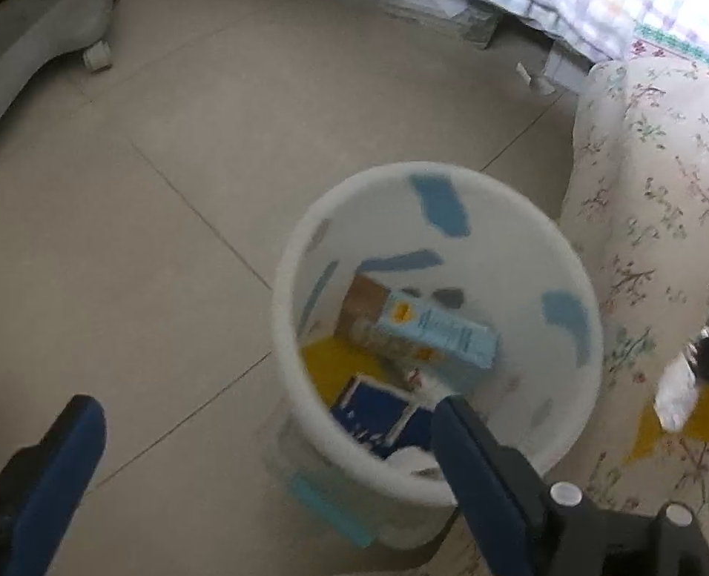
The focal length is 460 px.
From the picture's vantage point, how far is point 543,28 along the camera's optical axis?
513 mm

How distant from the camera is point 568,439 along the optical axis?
20.4cm

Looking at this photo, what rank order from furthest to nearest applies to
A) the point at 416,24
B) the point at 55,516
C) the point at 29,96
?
the point at 416,24 > the point at 29,96 > the point at 55,516

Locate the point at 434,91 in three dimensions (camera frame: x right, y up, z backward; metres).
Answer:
(0.154, 0.346, -0.758)

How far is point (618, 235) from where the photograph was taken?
10.91 inches

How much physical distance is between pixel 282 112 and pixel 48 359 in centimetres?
51.4

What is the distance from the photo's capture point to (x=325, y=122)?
694 millimetres

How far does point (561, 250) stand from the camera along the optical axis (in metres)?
0.26

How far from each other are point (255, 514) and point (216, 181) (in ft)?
1.46

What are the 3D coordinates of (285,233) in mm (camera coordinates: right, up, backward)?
(-89, 72, -591)

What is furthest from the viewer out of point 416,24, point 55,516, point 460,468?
point 416,24

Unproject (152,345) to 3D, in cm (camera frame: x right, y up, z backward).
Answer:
(-23.7, -7.0, -50.1)

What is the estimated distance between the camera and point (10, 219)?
1.820 ft

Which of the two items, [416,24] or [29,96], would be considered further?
[416,24]

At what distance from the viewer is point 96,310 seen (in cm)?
51.0

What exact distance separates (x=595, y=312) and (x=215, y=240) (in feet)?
1.55

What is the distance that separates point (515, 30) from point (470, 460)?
1.10 metres

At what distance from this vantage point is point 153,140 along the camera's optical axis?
2.126 feet

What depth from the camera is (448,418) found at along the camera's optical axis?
10.5cm

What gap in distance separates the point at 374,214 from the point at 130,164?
513 millimetres

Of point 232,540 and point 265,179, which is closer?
point 232,540

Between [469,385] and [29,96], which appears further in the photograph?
[29,96]

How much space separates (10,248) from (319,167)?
1.582 feet
